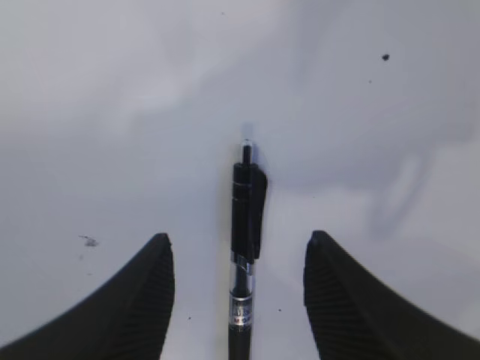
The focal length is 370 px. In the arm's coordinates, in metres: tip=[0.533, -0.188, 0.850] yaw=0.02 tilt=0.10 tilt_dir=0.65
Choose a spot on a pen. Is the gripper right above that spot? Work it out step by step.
Pen: at (246, 217)
Where the gripper would land: (226, 177)
Offset right in the image ≈ 0.008 m
Offset up in the image ≈ -0.016 m
Image right, in the arm's axes = (cos(yaw), sin(yaw)) = (cos(0.02), sin(0.02)) = (1.000, 0.020)
Image up, in the arm's axes = (-sin(yaw), cos(yaw)) = (-0.020, 1.000)
Move = offset right × image right + offset up × image up = 0.008 × (1.000, 0.020) + (-0.016) × (-0.020, 1.000) = (0.008, -0.016) m
Goal = tip + move = (0.533, -0.188) + (0.008, -0.016) = (0.541, -0.204) m
Length of the move = √(0.008² + (-0.016)²) = 0.018 m
Lined up (within 0.02 m)? 0.018 < 0.02, so yes
